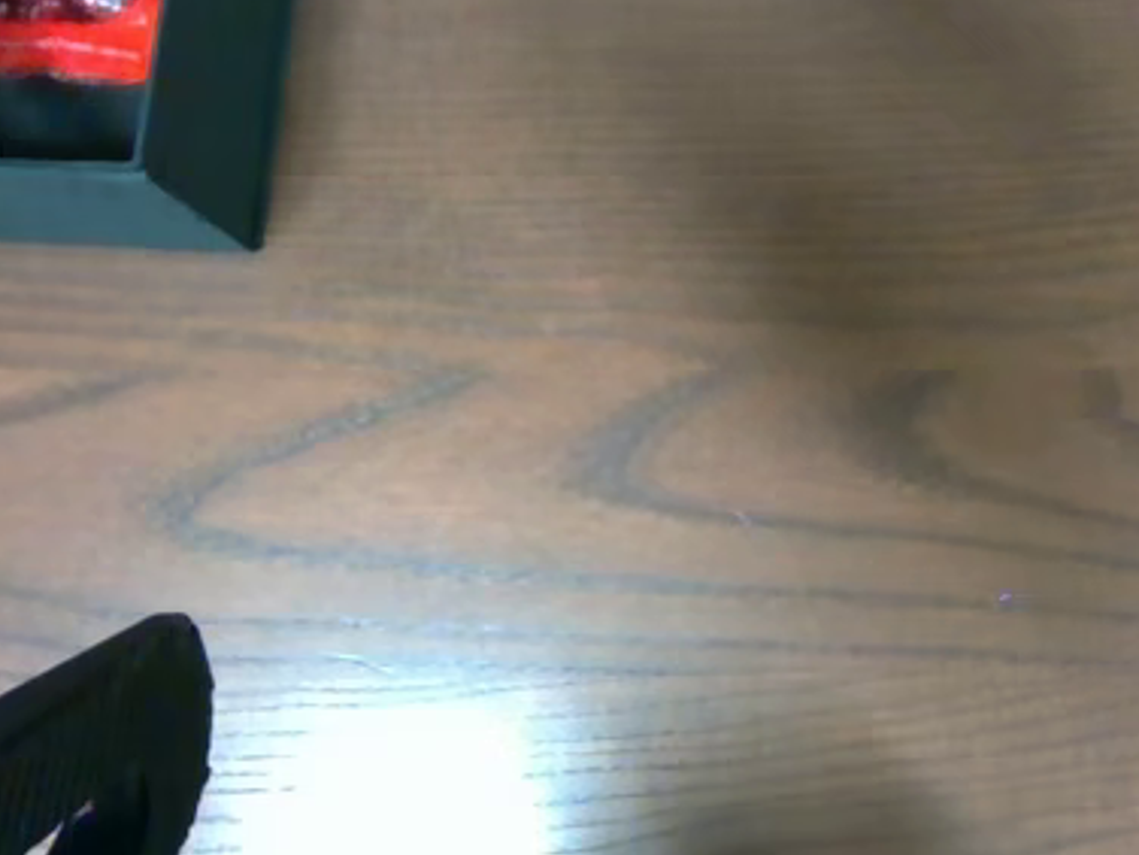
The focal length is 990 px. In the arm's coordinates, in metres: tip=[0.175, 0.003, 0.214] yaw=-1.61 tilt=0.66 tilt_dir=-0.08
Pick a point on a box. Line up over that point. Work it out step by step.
Box: at (143, 177)
Going straight down, the gripper lands at: (650, 600)
Gap right in the picture ≈ -0.135 m
Gap up in the picture ≈ 0.109 m
Picture right, in the arm's axes = (cos(yaw), sin(yaw)) = (cos(-1.61), sin(-1.61)) = (-0.039, -0.999)
Picture up, in the arm's axes = (-sin(yaw), cos(yaw)) = (0.999, -0.039)
Move = gap right × picture right + gap up × picture up = -0.135 × (-0.039, -0.999) + 0.109 × (0.999, -0.039) = (0.114, 0.131) m
Target = tip + move = (0.175, 0.003) + (0.114, 0.131) = (0.289, 0.134) m
Length of the move = √(0.114² + 0.131²) = 0.174 m
Lined up before moving (within 0.02 m)? 0.174 ≥ 0.02, so no
